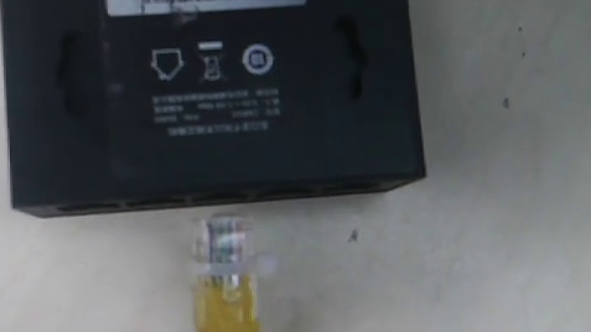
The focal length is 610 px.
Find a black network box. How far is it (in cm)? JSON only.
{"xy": [177, 78], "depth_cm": 11.5}
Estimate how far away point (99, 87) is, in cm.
11.4
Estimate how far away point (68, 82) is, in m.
0.11
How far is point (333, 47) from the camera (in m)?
0.12
